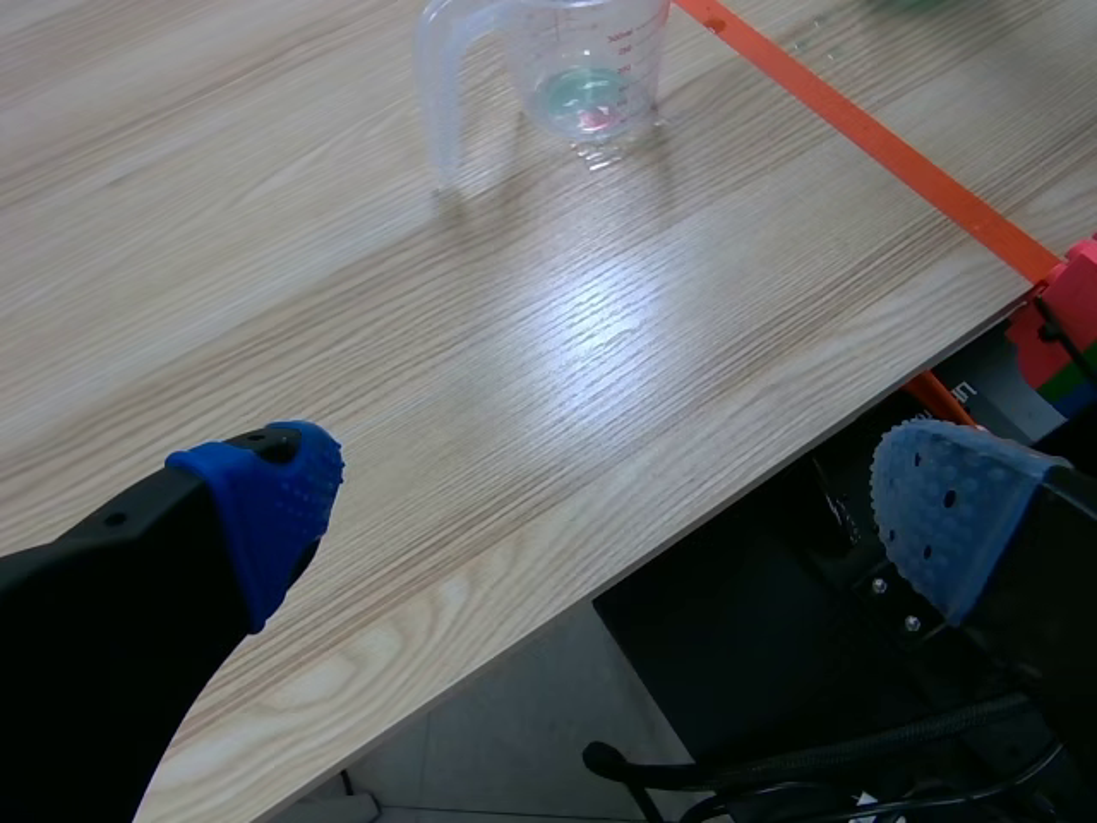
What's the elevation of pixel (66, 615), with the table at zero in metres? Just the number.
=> 0.197
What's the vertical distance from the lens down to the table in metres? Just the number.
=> 0.261
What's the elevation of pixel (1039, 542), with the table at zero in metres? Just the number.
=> 0.178
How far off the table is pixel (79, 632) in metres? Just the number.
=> 0.195
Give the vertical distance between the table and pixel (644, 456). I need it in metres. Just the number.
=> 0.000
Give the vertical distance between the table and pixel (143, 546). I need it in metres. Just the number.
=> 0.191
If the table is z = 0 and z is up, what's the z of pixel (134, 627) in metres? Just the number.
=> 0.188
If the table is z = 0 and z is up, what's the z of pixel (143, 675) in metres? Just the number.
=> 0.184
